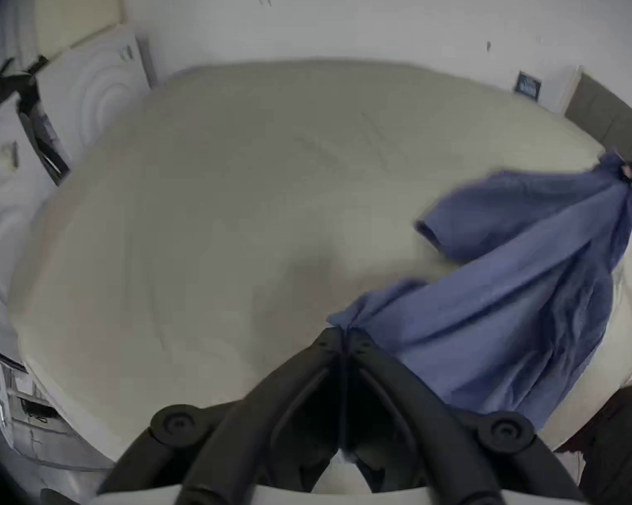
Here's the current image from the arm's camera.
Q1. Need to know how much deeper the spot at pixel (223, 125) is than the spot at pixel (493, 168).
a) 7.8 cm
b) 15.2 cm
A1. a) 7.8 cm

Q2. Depth to the spot at pixel (312, 136), please.
a) 34.8 cm
b) 70.6 cm
c) 143.5 cm
A2. a) 34.8 cm

Q3. From this vantage point, how far off is the spot at pixel (432, 128)?
a) 37.0 cm
b) 17.2 cm
c) 170.3 cm
d) 79.4 cm
A3. a) 37.0 cm

Q4. what depth is the spot at pixel (331, 214) at
a) 5.7 cm
b) 56.4 cm
c) 12.2 cm
d) 26.3 cm
A4. d) 26.3 cm

Q5. Depth comparison between the spot at pixel (298, 92) and the spot at pixel (243, 376): which is farther?
a) the spot at pixel (243, 376)
b) the spot at pixel (298, 92)
A5. b) the spot at pixel (298, 92)

